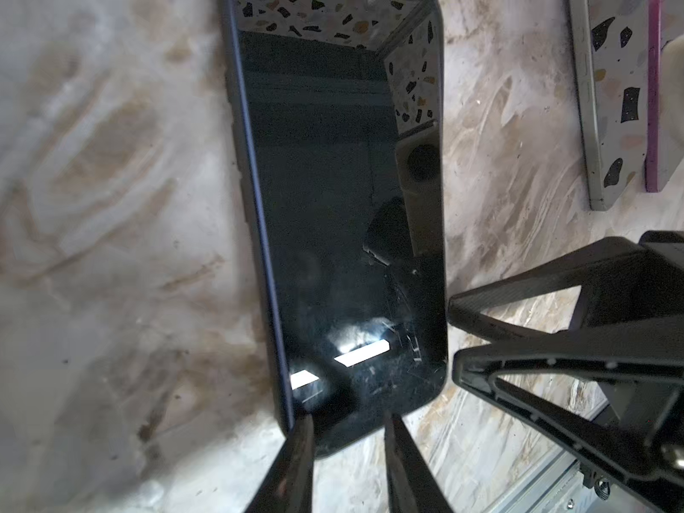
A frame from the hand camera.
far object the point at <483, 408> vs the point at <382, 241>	The point at <483, 408>
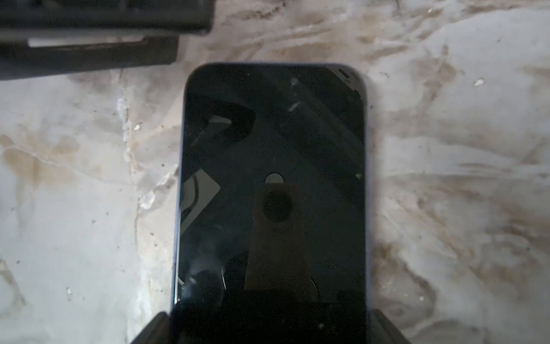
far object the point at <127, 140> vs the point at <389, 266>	The point at <127, 140>
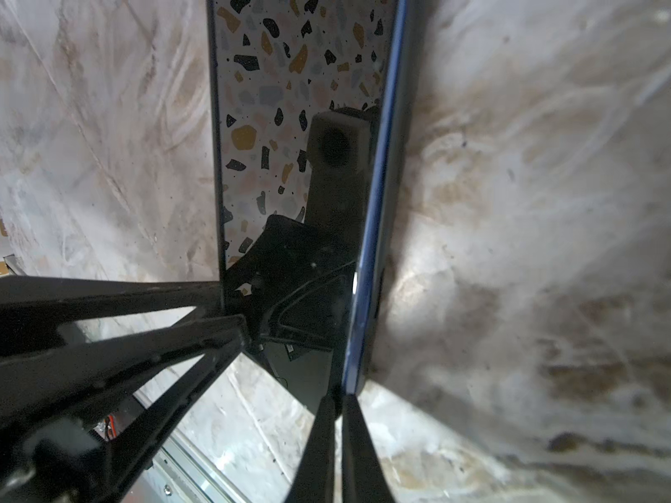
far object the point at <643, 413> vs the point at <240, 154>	The point at <240, 154>
